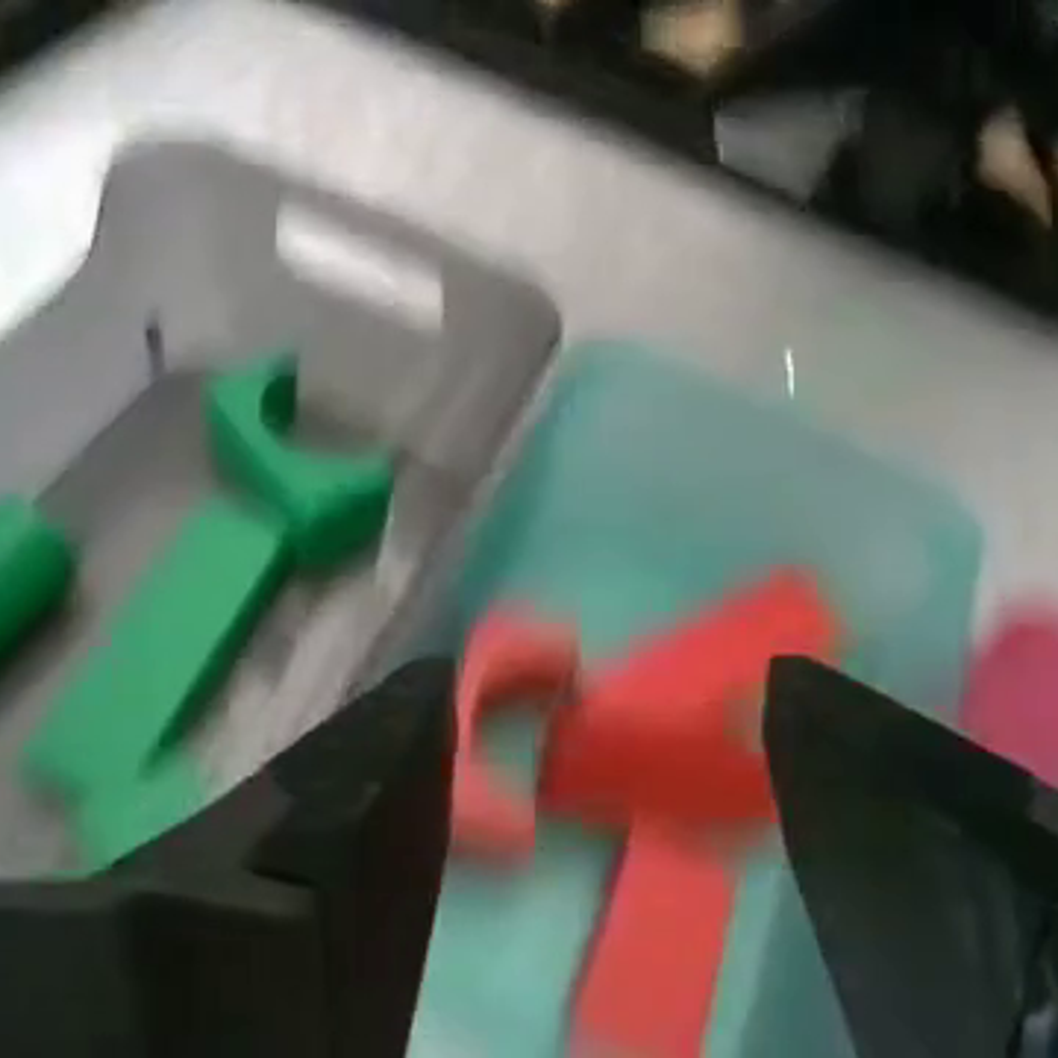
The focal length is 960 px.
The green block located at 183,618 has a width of 3.3cm.
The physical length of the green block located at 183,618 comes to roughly 8.7cm.
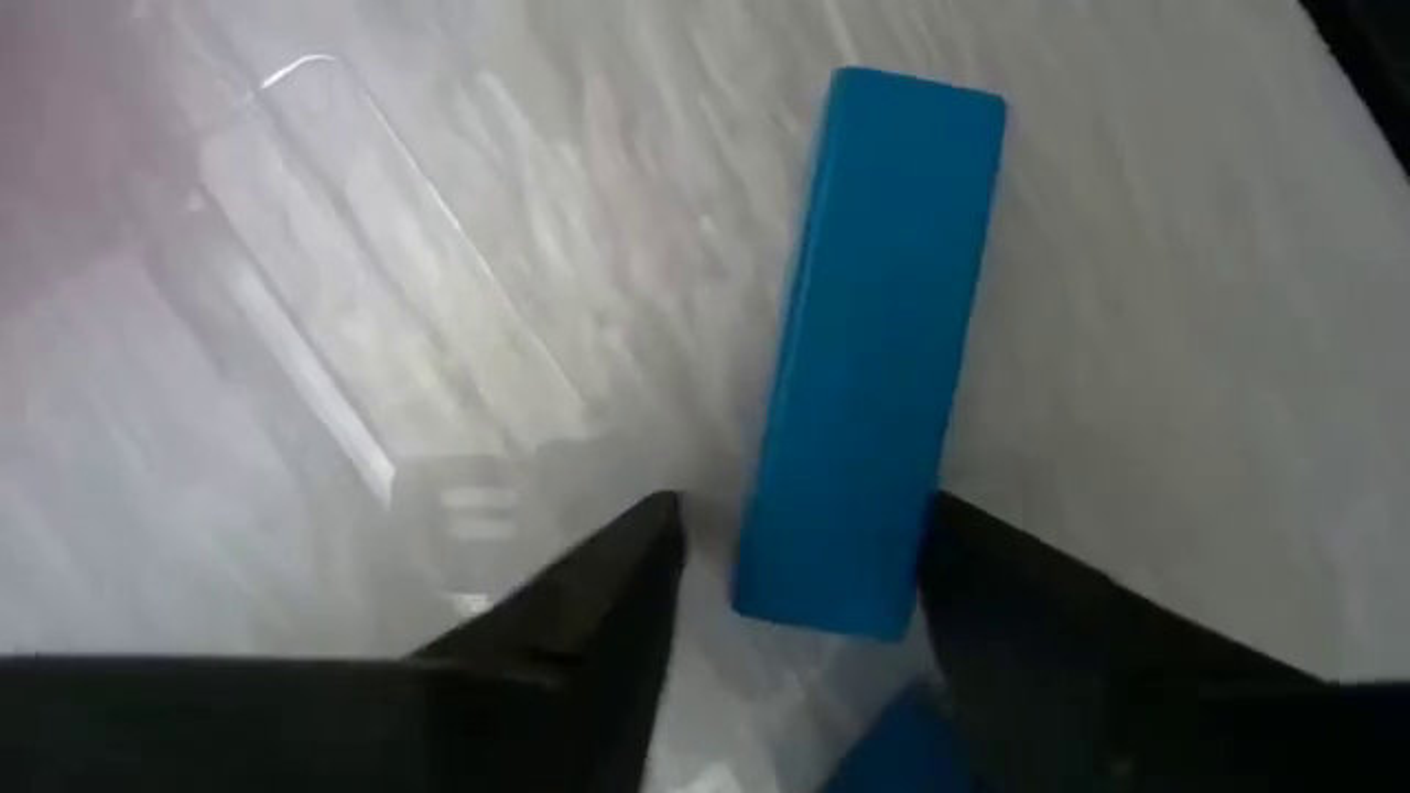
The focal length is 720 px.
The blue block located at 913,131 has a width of 2.4cm.
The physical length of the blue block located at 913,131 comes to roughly 7.3cm.
